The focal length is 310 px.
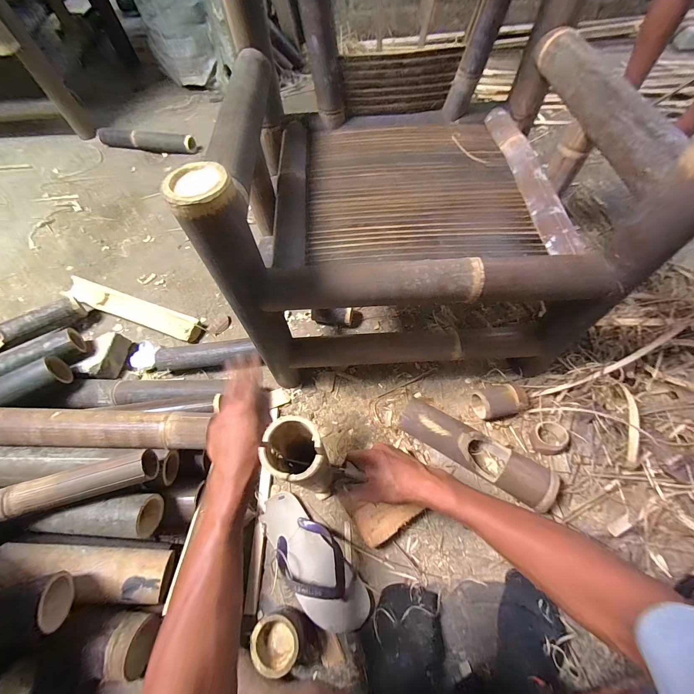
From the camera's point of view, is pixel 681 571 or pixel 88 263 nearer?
pixel 681 571

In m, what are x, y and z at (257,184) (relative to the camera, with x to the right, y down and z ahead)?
(-0.165, -0.298, 0.569)

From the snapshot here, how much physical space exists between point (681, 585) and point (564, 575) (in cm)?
42.2

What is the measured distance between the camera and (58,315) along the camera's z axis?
807 mm

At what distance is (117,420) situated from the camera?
21.29 inches

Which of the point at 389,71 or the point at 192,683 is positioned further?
the point at 389,71

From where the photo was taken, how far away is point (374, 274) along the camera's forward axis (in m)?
0.46

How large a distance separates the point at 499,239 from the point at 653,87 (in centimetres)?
141.8

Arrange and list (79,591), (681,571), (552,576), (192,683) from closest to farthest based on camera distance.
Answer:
(192,683) < (552,576) < (79,591) < (681,571)

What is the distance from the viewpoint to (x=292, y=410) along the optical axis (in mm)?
722

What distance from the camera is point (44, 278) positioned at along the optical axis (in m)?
0.97

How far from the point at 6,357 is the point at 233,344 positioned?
1.524ft

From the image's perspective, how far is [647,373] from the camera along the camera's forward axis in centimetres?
66.6

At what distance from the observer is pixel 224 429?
1.316 ft

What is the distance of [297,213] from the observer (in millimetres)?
563

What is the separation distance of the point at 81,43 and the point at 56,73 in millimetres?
348

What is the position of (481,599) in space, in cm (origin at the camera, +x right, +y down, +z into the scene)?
(22.7, 43.0, 51.8)

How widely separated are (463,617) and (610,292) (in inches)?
22.71

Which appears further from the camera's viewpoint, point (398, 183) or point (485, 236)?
point (398, 183)

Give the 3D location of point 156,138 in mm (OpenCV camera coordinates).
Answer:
(-793, -865, 1285)

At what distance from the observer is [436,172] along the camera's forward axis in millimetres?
599

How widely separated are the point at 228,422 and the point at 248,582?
0.35 m

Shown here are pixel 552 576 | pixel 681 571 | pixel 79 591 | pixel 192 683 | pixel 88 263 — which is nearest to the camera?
pixel 192 683
